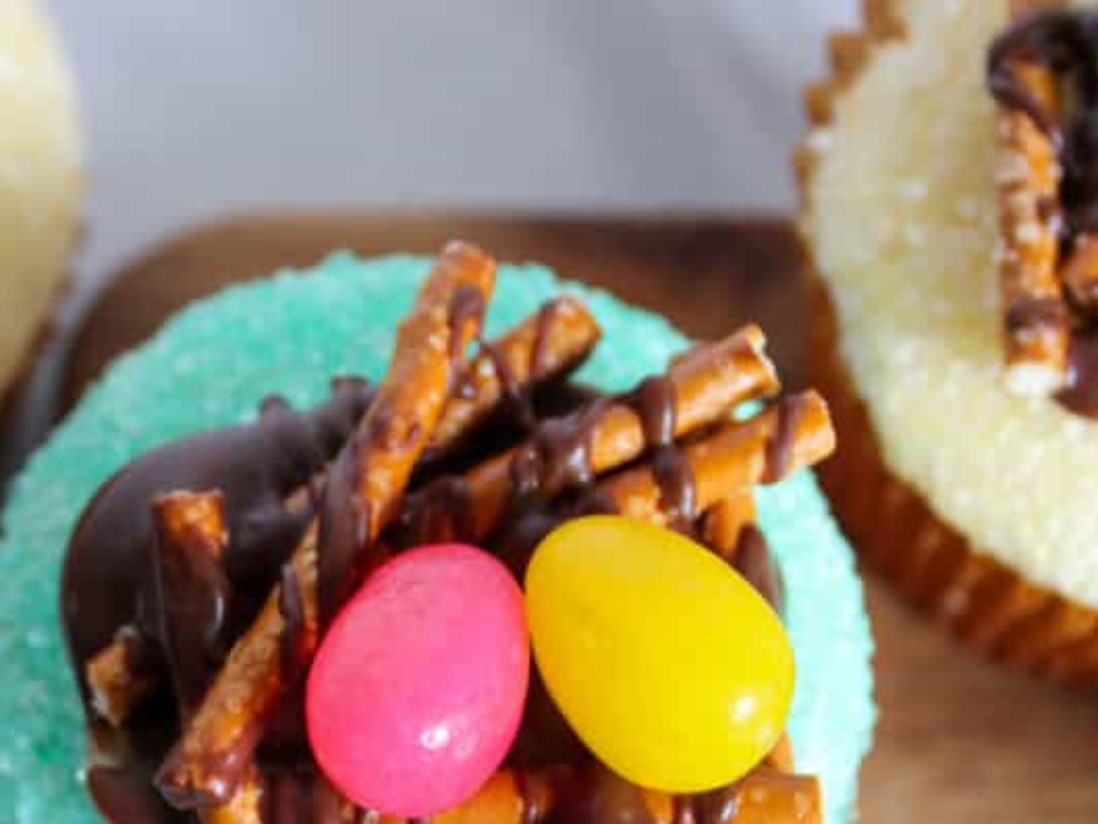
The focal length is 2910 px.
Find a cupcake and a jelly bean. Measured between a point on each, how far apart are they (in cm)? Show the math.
Cupcake: pixel (422, 704), depth ≈ 18.9 cm
Jelly bean: pixel (656, 652), depth ≈ 18.9 cm
Gap in the image plane ≈ 1.6 cm
Depth gap = 18.9 - 18.9 = 0.0 cm
Total distance = √(gap in the image plane² + depth gap²) = √(1.6² + 0.0²) = 1.6 cm
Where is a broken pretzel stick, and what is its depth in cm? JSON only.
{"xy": [349, 524], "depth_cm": 20.1}
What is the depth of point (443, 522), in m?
0.20
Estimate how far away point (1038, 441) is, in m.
0.24
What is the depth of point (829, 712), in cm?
22.8
